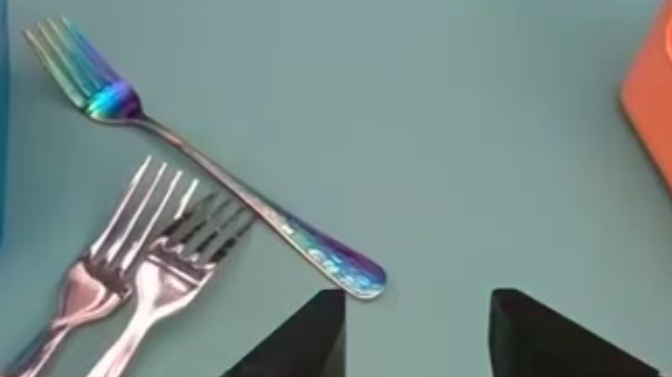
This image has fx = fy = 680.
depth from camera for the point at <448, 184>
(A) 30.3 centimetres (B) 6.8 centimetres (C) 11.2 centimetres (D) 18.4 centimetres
(A)
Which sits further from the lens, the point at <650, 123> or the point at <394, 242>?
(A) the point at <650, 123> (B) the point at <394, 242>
(A)
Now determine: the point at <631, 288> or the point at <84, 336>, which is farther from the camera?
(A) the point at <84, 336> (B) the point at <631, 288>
(B)
